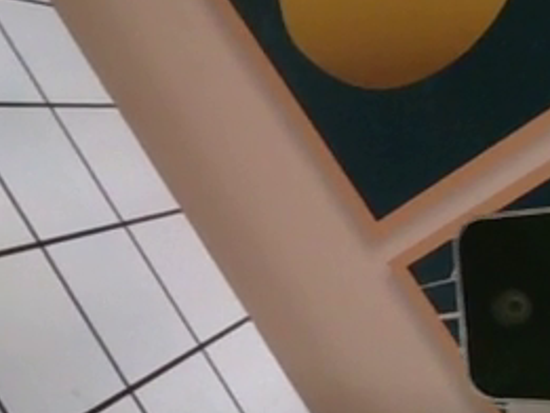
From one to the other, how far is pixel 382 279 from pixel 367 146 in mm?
105

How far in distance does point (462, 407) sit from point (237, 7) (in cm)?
36.7

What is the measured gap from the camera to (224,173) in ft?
2.320

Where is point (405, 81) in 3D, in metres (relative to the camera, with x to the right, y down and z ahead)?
(0.097, -0.093, 0.656)

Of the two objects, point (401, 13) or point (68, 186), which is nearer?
point (68, 186)

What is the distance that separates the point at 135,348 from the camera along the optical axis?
49.7 cm

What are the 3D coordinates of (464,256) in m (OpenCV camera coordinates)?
(0.043, 0.012, 0.194)

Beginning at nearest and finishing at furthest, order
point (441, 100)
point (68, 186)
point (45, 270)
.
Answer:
point (45, 270), point (68, 186), point (441, 100)

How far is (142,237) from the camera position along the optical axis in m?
0.583

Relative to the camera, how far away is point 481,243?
0.629 ft

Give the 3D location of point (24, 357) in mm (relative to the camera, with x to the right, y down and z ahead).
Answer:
(-128, 77, 410)

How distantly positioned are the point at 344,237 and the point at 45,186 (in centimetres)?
26.0

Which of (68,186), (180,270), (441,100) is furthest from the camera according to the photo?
(441,100)

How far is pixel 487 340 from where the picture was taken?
7.49 inches

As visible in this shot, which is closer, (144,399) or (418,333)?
(144,399)

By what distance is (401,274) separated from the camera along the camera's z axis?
668 millimetres

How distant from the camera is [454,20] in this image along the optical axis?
2.104ft

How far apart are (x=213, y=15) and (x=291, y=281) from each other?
0.747 ft

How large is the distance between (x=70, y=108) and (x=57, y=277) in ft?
0.571

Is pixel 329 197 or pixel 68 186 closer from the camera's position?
pixel 68 186

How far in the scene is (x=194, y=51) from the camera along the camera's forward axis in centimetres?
71.0

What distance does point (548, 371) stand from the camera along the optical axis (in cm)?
18.2

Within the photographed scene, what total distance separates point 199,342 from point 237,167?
0.190 metres
